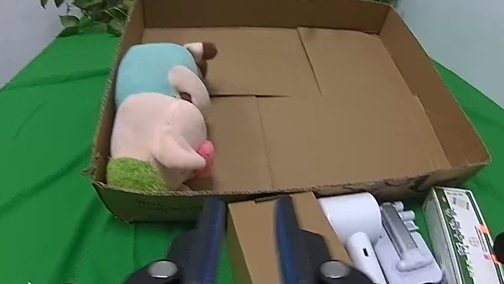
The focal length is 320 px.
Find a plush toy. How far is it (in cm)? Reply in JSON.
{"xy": [161, 145], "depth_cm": 26.6}
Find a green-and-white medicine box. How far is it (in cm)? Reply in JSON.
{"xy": [462, 244], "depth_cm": 25.5}
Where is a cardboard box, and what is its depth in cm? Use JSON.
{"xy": [331, 99], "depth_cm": 45.3}
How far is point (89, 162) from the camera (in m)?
0.389
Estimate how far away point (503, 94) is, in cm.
65.6
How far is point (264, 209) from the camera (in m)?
0.262
